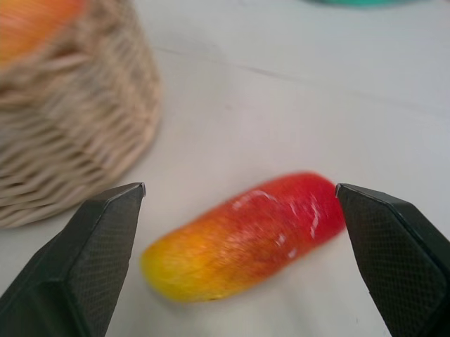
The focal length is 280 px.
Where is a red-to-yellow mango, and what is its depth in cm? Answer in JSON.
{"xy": [247, 236], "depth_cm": 14.2}
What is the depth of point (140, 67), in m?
0.181
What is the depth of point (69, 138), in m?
0.148
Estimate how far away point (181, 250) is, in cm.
14.0
